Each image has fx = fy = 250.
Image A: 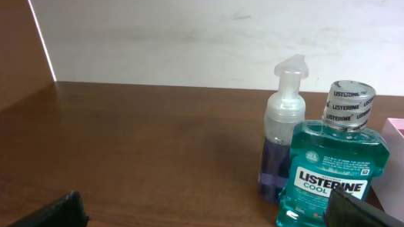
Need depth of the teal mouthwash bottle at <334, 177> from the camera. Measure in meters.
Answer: Roughly 0.215 m.
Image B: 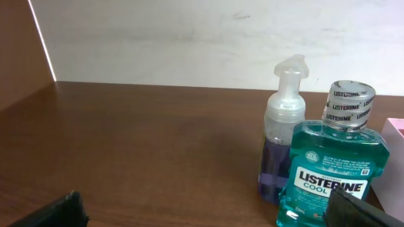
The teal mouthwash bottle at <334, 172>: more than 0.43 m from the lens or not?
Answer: No.
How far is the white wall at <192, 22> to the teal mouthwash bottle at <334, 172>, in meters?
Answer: Around 0.473 m.
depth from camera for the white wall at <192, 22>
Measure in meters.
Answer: 0.583 m.
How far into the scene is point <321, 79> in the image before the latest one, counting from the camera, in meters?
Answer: About 0.584 m.
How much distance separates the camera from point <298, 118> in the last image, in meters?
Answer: Maybe 0.273 m.
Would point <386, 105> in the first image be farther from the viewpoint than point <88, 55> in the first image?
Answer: No.
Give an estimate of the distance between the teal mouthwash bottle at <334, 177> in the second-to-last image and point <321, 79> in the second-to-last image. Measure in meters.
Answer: 0.428 m or so.
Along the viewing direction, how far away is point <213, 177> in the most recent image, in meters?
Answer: Maybe 0.361 m.
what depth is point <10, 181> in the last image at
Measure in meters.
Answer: Its depth is about 0.372 m.
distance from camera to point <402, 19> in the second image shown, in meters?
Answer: Its depth is about 0.493 m.
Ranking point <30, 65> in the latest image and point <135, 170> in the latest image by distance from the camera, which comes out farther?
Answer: It's point <30, 65> in the latest image.
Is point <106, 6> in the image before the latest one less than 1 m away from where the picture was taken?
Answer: Yes.
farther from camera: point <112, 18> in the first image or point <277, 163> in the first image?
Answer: It would be point <112, 18> in the first image.
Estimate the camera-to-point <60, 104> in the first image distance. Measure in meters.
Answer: Looks like 0.597 m.
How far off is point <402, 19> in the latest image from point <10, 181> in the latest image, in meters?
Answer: Around 0.760 m, point to point.
